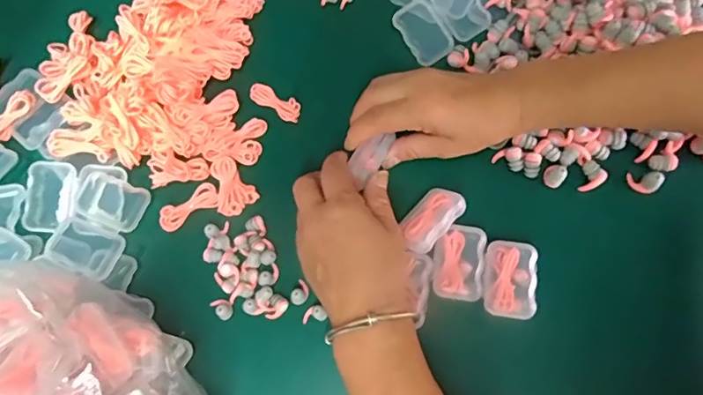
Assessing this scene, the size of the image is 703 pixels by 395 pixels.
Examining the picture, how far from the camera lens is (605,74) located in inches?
13.15

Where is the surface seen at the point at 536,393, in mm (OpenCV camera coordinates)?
(135, 143, 368)

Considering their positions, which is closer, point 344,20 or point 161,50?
point 161,50

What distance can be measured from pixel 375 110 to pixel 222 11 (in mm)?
186

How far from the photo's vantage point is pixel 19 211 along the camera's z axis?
1.312ft

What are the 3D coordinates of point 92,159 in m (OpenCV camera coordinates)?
(-0.210, -0.031, 0.408)

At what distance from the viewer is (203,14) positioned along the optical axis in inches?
17.52

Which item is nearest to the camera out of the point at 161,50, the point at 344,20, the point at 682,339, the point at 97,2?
the point at 682,339

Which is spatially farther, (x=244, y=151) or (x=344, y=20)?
(x=344, y=20)

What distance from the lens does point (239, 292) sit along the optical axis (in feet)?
1.25

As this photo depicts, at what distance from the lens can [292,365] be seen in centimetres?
36.9

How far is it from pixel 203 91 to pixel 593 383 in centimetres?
38.8

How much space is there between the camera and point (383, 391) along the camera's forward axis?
0.27 meters

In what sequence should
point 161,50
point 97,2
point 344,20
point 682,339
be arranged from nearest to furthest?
1. point 682,339
2. point 161,50
3. point 344,20
4. point 97,2

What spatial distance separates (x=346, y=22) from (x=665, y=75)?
27.6 cm

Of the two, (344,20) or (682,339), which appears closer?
(682,339)

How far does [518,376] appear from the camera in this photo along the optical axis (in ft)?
1.22

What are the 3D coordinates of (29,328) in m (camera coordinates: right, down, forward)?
(-0.190, 0.077, 0.298)

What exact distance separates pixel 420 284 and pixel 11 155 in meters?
0.35

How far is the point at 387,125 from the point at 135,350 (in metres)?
0.23

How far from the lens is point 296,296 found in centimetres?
37.4

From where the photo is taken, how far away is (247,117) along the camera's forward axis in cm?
43.8

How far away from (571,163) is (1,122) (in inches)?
18.76
